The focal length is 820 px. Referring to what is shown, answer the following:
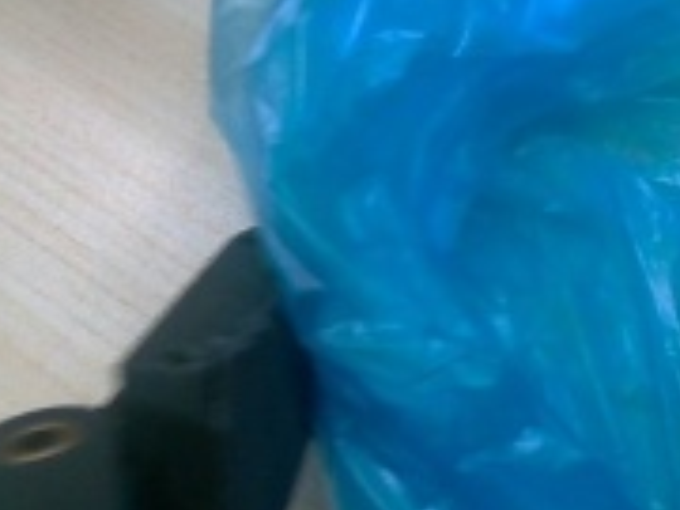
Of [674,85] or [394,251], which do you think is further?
[674,85]

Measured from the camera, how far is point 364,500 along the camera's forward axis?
0.287 ft

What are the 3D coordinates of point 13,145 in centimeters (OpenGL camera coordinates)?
(-5.1, 1.8, -14.3)

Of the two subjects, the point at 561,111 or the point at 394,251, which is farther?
the point at 561,111

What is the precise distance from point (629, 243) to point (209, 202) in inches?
2.59

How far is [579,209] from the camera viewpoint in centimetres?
10.3

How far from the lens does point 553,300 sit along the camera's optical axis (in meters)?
0.099

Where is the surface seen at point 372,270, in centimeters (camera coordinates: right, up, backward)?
(0.4, -0.2, -8.6)

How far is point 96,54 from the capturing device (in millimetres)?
148

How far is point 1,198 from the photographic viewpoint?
5.47 inches

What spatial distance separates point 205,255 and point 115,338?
1.7cm

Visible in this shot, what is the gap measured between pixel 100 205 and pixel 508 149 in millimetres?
65

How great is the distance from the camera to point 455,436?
8.5 centimetres

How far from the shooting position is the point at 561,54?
0.098 m

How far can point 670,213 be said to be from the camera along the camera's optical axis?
0.329 ft

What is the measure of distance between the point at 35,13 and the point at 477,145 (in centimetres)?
9.1

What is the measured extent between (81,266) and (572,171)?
7.4 centimetres

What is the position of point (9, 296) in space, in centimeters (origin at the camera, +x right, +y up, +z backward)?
(-4.7, -0.6, -13.2)

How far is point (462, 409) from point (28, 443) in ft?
0.128

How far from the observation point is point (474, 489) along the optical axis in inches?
3.34

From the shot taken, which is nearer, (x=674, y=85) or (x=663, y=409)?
(x=663, y=409)
